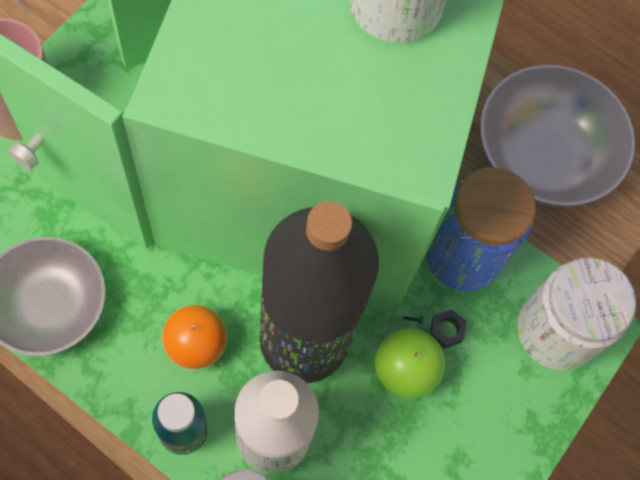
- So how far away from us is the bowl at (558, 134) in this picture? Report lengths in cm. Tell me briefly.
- 104.6cm or so.
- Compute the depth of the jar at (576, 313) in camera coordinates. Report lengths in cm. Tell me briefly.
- It's 85.6cm away.
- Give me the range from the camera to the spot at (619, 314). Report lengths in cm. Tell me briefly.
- 85.9cm, roughly.
